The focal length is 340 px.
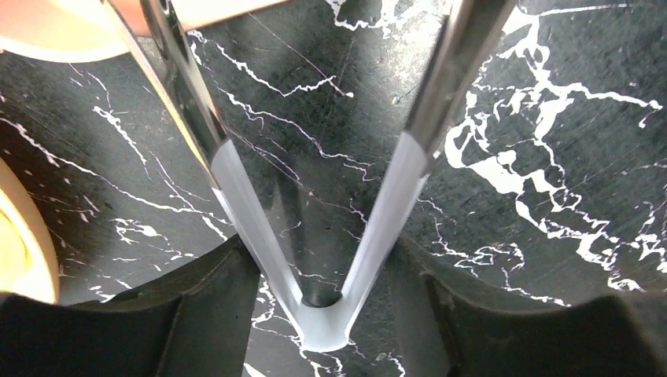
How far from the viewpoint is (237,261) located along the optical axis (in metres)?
0.11

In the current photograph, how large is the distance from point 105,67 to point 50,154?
0.05 metres

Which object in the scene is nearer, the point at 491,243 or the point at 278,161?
the point at 278,161

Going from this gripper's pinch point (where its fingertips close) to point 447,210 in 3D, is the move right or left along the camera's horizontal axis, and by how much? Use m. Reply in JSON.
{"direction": "right", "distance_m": 0.060}

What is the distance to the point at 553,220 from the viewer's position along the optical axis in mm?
171

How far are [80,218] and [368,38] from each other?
0.491ft

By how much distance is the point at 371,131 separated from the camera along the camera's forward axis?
0.462 feet

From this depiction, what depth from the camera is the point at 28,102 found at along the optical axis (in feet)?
0.42

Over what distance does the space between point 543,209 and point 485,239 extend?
0.03m

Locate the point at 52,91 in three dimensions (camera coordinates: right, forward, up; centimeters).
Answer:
(-10.3, 12.6, 3.8)

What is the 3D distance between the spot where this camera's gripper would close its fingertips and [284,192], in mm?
25

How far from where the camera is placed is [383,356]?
223 millimetres

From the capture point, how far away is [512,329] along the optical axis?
48 mm

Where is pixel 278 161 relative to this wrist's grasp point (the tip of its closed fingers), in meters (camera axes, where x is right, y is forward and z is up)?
(-0.018, -0.003, 0.031)

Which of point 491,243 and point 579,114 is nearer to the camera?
point 579,114

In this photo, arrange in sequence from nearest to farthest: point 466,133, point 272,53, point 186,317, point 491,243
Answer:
1. point 186,317
2. point 272,53
3. point 466,133
4. point 491,243

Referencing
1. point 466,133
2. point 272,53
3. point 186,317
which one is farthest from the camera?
point 466,133

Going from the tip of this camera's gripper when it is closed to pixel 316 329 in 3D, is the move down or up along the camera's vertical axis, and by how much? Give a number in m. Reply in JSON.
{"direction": "down", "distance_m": 0.060}

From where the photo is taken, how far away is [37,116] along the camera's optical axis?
0.13m

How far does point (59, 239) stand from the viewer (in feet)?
0.53

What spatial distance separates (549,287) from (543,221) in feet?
0.17

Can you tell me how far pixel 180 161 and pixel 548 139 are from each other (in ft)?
0.52

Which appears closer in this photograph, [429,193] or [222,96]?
[222,96]

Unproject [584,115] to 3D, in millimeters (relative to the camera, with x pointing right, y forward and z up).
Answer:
(109, 142, 32)

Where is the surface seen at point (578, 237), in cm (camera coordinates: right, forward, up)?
(13.3, 17.7, -2.4)

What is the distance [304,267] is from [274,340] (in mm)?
64

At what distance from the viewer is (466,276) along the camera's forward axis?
91 mm
